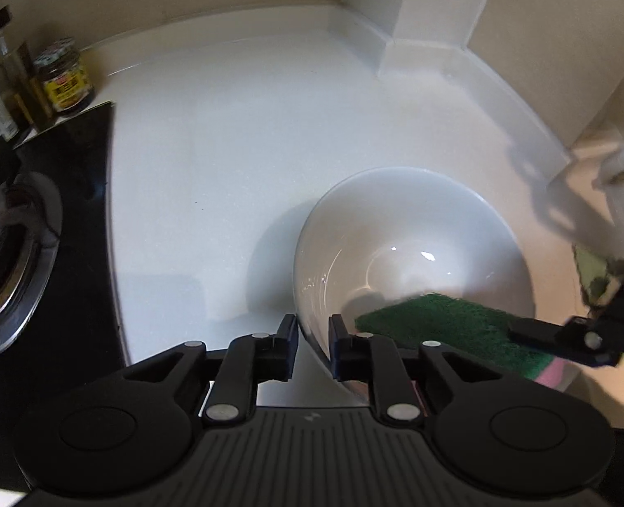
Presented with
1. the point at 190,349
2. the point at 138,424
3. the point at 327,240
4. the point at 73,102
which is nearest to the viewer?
the point at 138,424

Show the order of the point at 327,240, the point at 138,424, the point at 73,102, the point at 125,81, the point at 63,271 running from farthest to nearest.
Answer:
the point at 125,81 > the point at 73,102 > the point at 63,271 > the point at 327,240 > the point at 138,424

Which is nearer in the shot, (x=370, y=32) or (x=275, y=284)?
(x=275, y=284)

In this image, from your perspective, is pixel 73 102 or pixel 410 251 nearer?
pixel 410 251

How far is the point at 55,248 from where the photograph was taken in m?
0.208

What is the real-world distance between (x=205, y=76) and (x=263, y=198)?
0.724 feet

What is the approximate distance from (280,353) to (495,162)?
0.367 metres

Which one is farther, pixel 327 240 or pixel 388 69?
pixel 388 69

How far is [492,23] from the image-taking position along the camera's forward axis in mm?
304

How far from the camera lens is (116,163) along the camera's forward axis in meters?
0.266

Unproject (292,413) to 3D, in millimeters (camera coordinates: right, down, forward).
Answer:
(-4, 34, 60)

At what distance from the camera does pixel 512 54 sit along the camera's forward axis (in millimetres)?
302

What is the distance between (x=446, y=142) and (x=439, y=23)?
19.7 cm

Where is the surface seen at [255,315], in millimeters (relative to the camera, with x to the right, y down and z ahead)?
(-40, 45, 218)

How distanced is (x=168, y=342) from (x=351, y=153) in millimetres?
239

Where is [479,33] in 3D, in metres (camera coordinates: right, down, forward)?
(0.256, -0.341, 0.335)

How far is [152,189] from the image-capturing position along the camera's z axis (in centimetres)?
25.5

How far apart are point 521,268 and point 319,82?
1.046ft

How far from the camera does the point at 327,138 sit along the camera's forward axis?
0.305m

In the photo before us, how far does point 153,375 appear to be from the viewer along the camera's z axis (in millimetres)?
76

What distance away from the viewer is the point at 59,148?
0.263m

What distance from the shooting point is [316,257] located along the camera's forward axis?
0.565ft

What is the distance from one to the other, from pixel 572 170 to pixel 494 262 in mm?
313
